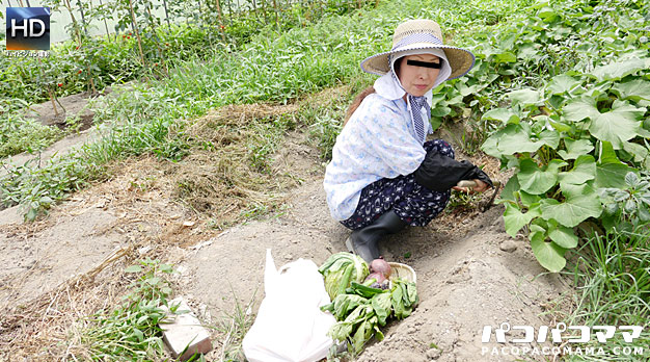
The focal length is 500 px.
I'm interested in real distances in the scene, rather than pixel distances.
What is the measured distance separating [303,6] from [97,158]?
14.4ft

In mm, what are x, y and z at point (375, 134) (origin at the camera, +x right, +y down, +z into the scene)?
(256, -235, 2523)

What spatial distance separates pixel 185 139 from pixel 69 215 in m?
1.03

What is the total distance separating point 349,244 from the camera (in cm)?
281

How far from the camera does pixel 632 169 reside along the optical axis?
2.13m

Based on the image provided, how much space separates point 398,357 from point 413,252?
107cm

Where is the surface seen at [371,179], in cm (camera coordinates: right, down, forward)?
(25, -1, 270)

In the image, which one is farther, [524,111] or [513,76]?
[513,76]

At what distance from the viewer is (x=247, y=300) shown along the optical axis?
8.07ft

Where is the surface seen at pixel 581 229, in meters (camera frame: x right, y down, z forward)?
(1.17, 0.22, 2.26)

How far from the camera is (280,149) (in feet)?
12.5

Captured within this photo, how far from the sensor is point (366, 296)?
7.20 feet

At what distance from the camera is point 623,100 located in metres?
2.38

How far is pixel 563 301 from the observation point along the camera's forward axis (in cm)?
203

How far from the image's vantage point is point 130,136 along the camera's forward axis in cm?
392

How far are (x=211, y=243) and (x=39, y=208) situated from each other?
1277mm

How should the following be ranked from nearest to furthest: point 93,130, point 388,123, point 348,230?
1. point 388,123
2. point 348,230
3. point 93,130

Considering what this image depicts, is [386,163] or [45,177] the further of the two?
[45,177]

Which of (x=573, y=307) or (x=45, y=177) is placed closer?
(x=573, y=307)

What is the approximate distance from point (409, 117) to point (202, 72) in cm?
294

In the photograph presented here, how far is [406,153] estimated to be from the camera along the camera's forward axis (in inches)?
98.5

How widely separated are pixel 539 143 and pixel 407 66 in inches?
28.7

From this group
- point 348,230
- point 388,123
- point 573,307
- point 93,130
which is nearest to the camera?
point 573,307
